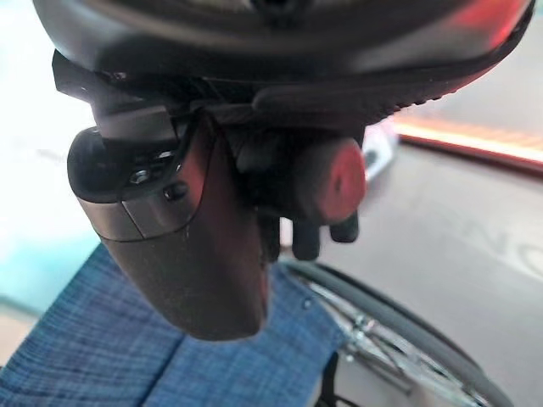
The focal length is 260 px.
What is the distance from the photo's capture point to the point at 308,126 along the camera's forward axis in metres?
0.077

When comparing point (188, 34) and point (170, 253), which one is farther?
point (170, 253)

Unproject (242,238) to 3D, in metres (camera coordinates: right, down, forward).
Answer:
(-0.008, 0.008, 0.075)

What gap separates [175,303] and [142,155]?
0.042 meters

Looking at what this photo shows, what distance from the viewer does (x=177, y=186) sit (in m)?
0.053

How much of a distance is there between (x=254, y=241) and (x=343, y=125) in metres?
0.046

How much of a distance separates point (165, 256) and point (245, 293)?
1.12 inches

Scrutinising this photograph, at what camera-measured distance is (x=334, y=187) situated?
0.080m

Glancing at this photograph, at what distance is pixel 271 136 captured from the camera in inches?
3.28

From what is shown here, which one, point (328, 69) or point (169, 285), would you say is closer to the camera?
point (328, 69)

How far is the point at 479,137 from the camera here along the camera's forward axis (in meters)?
0.811

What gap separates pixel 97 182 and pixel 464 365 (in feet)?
1.082

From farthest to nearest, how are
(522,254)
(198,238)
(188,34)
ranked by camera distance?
(522,254) → (198,238) → (188,34)

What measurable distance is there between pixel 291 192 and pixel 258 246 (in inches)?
0.87

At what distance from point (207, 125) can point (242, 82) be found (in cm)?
1.5

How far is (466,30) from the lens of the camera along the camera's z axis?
0.040 metres

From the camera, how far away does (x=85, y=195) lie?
0.172 ft

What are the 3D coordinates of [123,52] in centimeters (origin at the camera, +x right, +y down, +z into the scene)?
(-2.5, -2.7, 4.3)

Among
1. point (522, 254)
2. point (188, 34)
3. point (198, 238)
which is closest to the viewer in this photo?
point (188, 34)

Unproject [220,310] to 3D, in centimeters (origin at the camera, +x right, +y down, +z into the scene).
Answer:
(-1.5, 3.0, 7.7)

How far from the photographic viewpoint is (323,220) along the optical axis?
82 mm

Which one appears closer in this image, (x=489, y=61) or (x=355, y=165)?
(x=489, y=61)

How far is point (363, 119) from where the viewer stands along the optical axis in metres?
0.073
